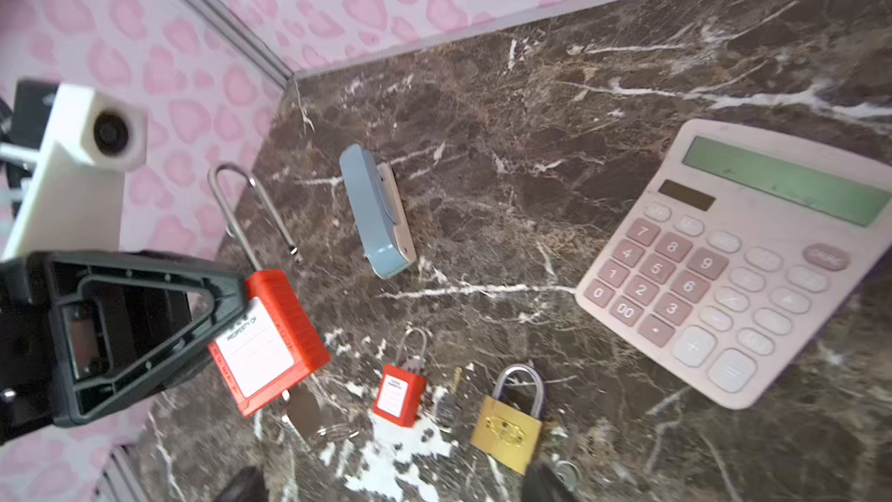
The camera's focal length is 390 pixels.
Input: Suppose someone exchanges the positions of the red padlock at x=402, y=385 and the pink calculator; where would the red padlock at x=402, y=385 sit relative to the pink calculator in the photo, right or left?
Output: right
Input: If you set aside whichever of the pink calculator and the red padlock at x=402, y=385 is farther from the camera, is the red padlock at x=402, y=385 what remains?
Output: no
Input: Suppose each object is pasted where the other one was. Is the pink calculator now to the left or right of the red padlock at x=402, y=385?
Output: left
Input: Suppose the image is mirrored top-to-bottom; is the pink calculator then positioned higher in it than the brass padlock at x=506, y=433?
Output: no
Input: If the brass padlock at x=506, y=433 were pushed farther away from the gripper in the camera view, which side of the gripper would it end up on, right or left?
Output: right
